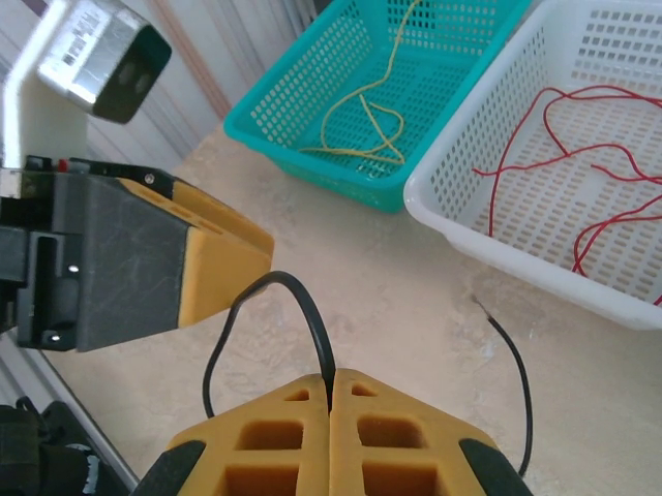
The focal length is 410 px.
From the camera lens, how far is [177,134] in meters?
0.715

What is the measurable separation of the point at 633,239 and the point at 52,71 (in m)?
0.474

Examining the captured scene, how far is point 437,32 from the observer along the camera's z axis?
596mm

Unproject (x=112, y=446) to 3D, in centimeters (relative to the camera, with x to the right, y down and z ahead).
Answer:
(-23.9, 22.3, 44.6)

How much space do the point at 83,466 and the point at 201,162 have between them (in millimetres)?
433

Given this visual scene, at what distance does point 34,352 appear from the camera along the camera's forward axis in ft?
1.780

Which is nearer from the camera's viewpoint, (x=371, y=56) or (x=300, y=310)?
(x=300, y=310)

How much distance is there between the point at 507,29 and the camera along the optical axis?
454 mm

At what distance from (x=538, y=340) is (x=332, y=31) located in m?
0.490

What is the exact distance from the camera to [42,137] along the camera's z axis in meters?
0.158

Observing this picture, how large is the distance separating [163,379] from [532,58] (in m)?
0.563

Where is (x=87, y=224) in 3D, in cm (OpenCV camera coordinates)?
(-7.9, -0.7, 13.3)

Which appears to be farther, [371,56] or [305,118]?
[371,56]

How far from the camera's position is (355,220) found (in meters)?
0.507

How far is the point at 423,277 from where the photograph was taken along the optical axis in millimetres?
444

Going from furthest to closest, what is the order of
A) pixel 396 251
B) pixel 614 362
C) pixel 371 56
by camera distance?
pixel 371 56 > pixel 396 251 > pixel 614 362

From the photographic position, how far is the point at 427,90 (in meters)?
0.585

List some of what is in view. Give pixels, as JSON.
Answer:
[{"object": "black cable", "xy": [310, 316]}]
